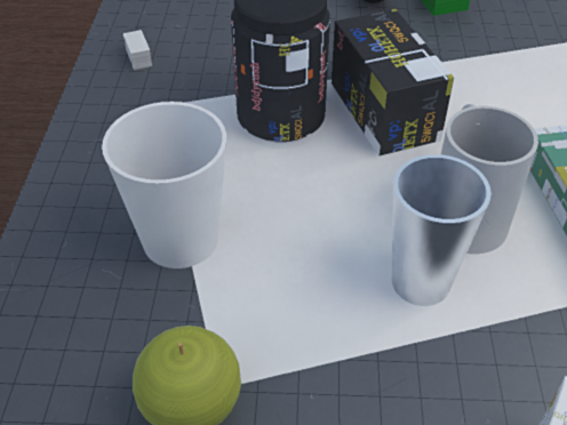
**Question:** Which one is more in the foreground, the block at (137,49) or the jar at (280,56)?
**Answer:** jar

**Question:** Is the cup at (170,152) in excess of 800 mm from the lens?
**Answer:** no

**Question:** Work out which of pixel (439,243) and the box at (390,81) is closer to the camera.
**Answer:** pixel (439,243)

